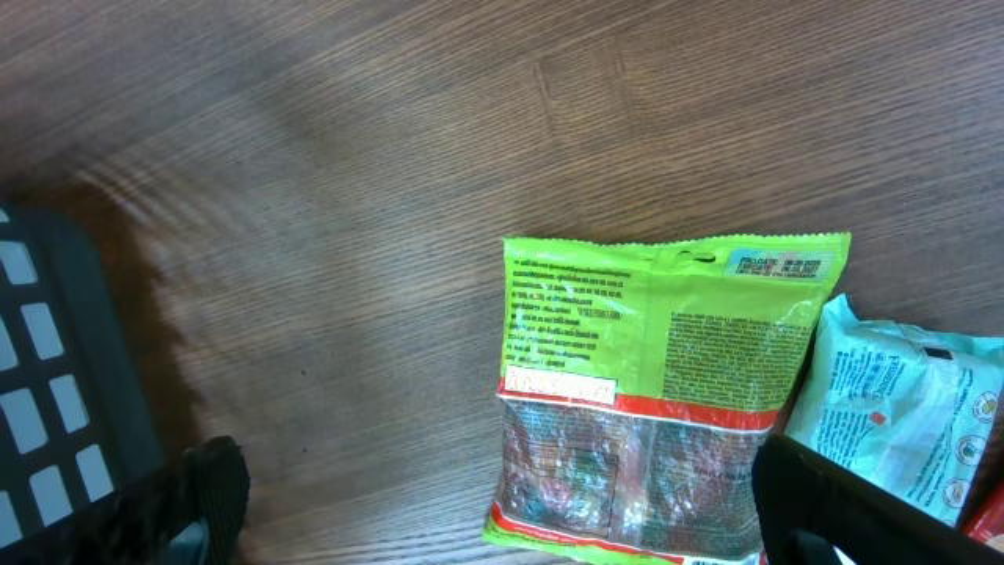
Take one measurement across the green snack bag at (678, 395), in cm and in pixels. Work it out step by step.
Physical size ≈ 12.2 cm
Edge pixels: (501, 382), (783, 403)
Size in the image = sqrt((783 - 501)^2 + (403 - 382)^2) = 283 px
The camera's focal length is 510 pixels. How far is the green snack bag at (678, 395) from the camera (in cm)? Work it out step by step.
Depth = focal length * physical size / size in the image = 510 * 12.2 / 283 = 22.0 cm
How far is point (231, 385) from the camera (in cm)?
28.5
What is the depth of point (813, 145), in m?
0.229
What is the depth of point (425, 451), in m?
0.273
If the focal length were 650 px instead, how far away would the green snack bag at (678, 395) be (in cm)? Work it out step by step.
Depth = focal length * physical size / size in the image = 650 * 12.2 / 283 = 28.0 cm
